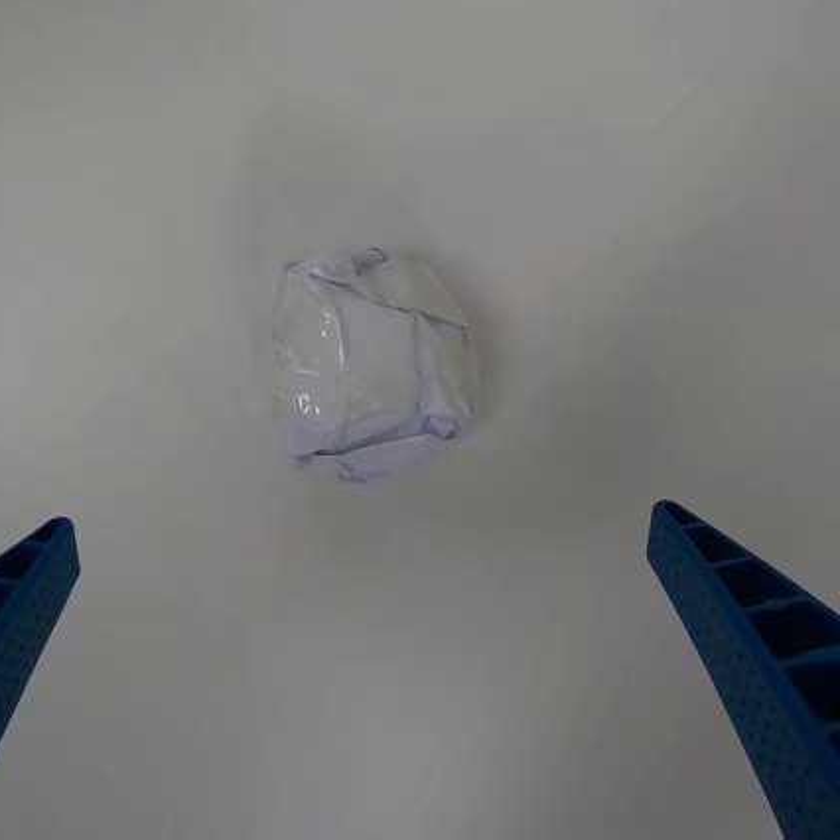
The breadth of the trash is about 6.1 centimetres.
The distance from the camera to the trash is 22.8 centimetres.
